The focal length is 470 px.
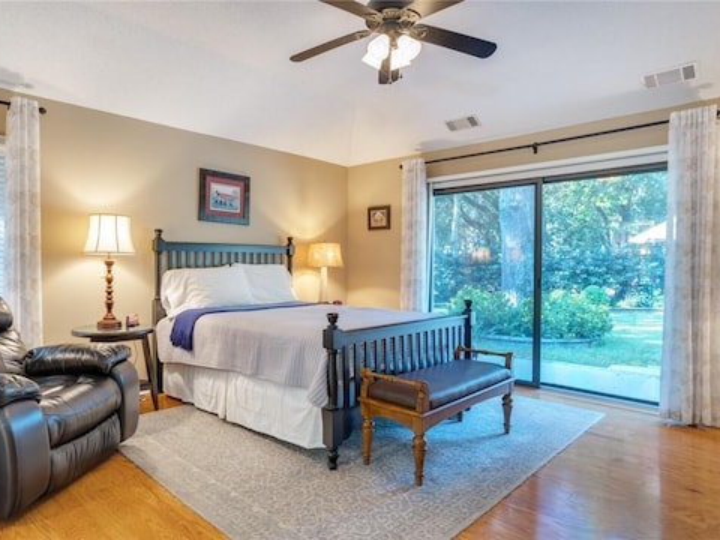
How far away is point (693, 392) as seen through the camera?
12.5 feet

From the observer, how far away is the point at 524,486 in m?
2.63

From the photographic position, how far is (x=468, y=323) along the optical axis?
3904 millimetres

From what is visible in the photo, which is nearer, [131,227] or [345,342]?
[345,342]

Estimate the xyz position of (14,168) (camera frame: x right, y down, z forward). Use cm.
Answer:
(-246, -72, 312)

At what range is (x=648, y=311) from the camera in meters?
4.35

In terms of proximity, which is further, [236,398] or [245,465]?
[236,398]

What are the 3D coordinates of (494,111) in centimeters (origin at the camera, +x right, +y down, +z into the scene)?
(125, -149, 459)

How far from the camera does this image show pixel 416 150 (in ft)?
18.0

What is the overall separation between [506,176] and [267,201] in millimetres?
2530

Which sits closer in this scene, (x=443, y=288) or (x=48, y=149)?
(x=48, y=149)

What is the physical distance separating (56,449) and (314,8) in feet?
10.0

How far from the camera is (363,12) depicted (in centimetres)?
245

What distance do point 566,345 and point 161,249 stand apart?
392 cm

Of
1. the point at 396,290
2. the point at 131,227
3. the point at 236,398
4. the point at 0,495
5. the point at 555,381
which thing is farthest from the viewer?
the point at 396,290

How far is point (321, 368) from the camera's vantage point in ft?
8.87

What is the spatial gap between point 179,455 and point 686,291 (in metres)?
3.85

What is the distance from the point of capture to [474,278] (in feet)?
17.4

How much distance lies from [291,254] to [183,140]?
172 centimetres

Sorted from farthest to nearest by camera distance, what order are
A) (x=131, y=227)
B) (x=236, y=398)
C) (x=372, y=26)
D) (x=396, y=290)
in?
(x=396, y=290), (x=131, y=227), (x=236, y=398), (x=372, y=26)

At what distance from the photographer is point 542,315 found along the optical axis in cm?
482

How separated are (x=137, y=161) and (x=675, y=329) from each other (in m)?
4.62

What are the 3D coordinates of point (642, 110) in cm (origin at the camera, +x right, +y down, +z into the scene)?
(233, -133, 419)
